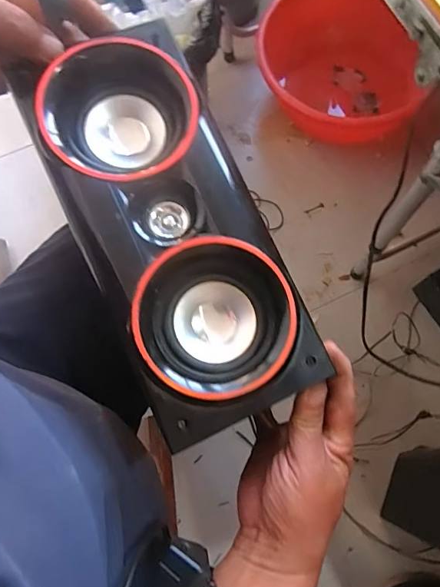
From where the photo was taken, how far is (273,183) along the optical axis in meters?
0.917

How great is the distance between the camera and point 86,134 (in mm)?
309

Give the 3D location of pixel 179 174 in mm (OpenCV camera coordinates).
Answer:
(-24, -76, 285)

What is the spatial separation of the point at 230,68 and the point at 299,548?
1.014m

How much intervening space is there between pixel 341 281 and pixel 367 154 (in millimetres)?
276

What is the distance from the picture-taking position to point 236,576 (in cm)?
27.5

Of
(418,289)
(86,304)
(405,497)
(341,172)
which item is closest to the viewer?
(86,304)

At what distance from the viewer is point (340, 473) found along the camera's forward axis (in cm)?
28.1

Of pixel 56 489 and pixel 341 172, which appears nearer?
pixel 56 489

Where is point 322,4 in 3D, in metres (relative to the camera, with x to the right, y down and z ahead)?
(0.223, -0.611, 0.923)

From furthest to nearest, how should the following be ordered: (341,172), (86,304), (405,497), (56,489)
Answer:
(341,172)
(405,497)
(86,304)
(56,489)

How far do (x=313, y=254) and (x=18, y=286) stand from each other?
0.591 metres

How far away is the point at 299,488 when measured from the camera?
0.268m

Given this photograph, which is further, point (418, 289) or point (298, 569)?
point (418, 289)

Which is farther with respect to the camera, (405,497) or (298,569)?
(405,497)

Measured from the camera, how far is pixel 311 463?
27.3cm

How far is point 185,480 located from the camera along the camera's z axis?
2.426 feet

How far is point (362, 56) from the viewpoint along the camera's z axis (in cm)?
95.2

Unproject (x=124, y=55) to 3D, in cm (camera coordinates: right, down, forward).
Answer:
(-6.1, -15.8, 30.2)

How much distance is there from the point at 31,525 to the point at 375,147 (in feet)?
2.906

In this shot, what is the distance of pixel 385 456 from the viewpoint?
720mm

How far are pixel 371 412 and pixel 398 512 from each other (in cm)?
16.7

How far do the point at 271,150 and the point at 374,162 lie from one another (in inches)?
8.62
